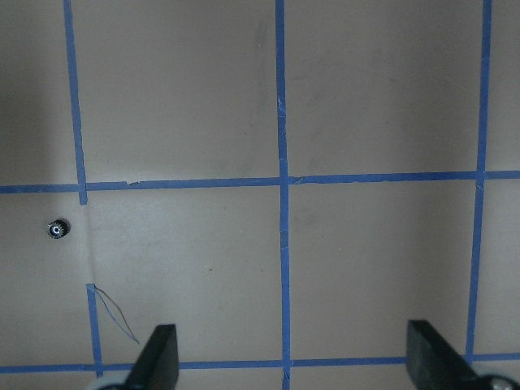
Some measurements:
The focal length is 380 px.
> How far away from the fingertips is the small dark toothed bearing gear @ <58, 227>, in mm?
About 397mm from the small dark toothed bearing gear @ <58, 227>.
